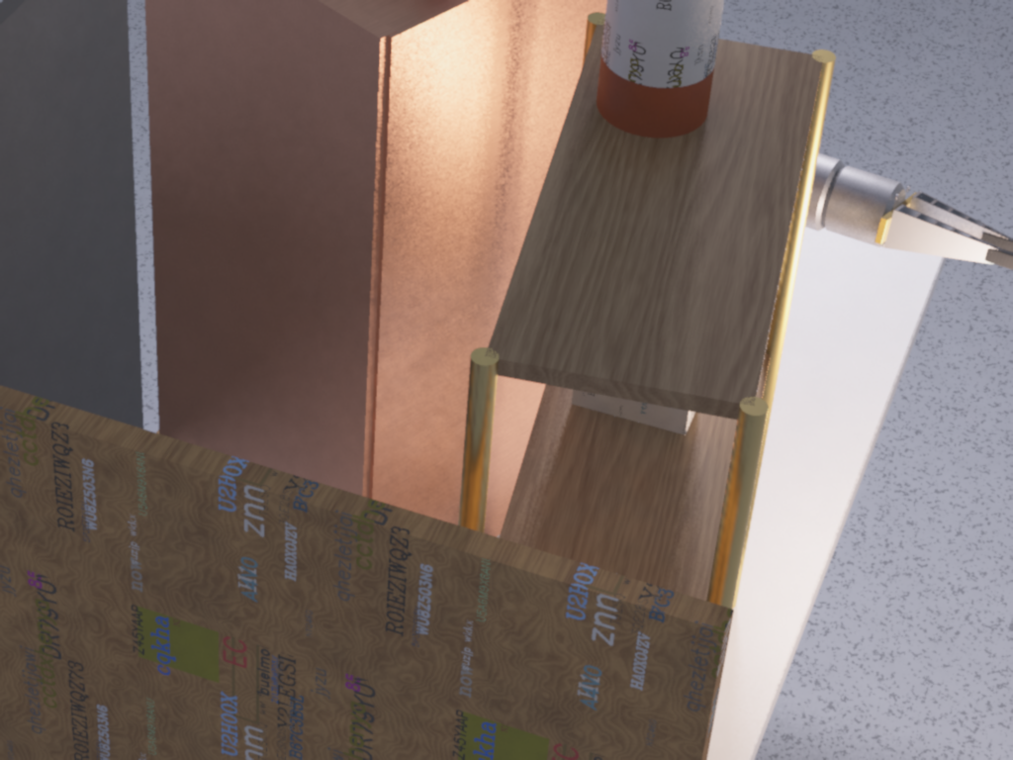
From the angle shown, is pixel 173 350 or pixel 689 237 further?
pixel 173 350

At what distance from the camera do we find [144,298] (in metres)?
3.428

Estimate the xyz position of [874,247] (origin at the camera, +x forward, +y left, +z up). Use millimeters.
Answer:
(2473, -371, 133)

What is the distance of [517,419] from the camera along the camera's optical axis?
80.45 inches

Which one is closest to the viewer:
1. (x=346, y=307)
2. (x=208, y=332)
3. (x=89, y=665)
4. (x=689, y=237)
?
(x=689, y=237)

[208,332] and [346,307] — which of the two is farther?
[208,332]

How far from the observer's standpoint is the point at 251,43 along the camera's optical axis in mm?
1771

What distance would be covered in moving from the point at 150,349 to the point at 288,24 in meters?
1.663

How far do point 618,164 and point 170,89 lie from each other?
43.3cm

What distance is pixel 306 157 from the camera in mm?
1785

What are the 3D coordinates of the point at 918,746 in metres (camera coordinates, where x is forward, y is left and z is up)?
(2.891, -0.484, -0.431)

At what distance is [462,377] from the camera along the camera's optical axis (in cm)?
194.7

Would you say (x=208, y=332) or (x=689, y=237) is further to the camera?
(x=208, y=332)

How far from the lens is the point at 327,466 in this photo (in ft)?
6.404

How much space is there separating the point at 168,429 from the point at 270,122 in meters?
0.409

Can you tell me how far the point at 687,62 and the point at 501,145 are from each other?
257 mm

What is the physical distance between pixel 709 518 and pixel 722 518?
0.858 feet

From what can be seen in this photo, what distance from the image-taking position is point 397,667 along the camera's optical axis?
156.3 cm

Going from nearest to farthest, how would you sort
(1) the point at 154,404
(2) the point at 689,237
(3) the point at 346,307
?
(2) the point at 689,237 < (3) the point at 346,307 < (1) the point at 154,404

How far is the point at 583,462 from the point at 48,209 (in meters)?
1.077

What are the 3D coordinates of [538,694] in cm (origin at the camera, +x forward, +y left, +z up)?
(153.1, -2.0, -19.6)

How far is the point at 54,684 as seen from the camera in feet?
5.576

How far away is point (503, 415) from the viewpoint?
6.635ft
